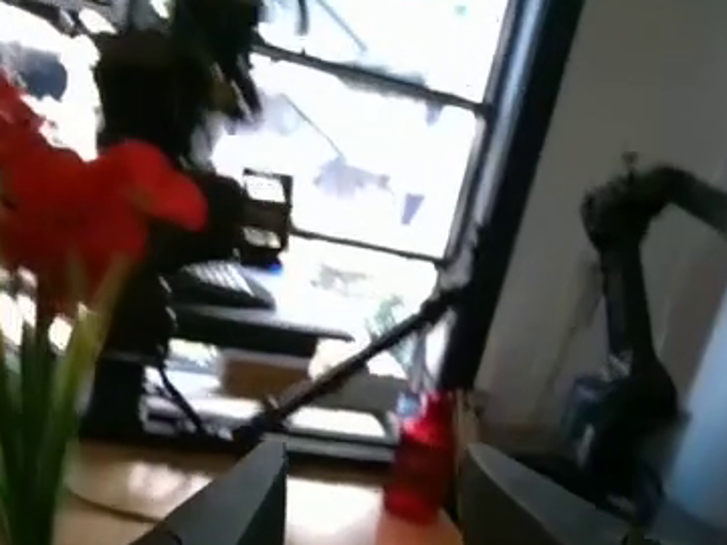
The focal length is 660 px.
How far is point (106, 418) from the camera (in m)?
0.666
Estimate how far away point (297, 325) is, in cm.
105.4
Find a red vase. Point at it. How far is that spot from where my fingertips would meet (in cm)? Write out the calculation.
Where the fingertips would meet: at (371, 475), depth ≈ 11.0 cm
Red vase: at (419, 483), depth ≈ 64.6 cm
Ahead = object depth - fingertip depth = 64.6 - 11.0 = 53.6 cm
Right of the fingertips ≈ 9.7 cm
Down from the fingertips ≈ 10.1 cm
Total distance = √(ahead² + right² + down²) = √(53.6² + 9.7² + 10.1²) = 55.4 cm
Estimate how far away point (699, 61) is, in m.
2.725
